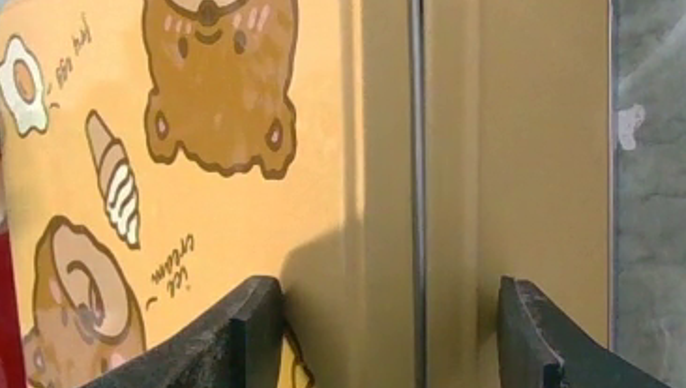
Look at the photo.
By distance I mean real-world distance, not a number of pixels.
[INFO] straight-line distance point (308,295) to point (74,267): 4.4 inches
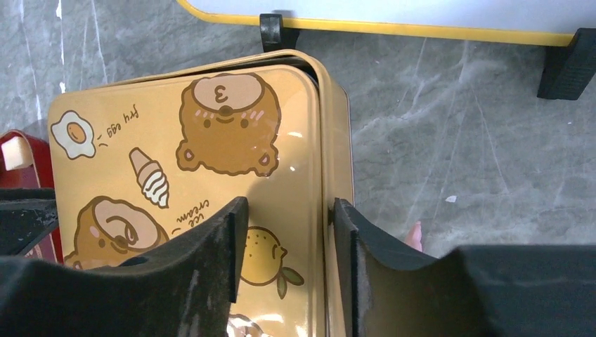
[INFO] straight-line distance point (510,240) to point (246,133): 6.0 inches
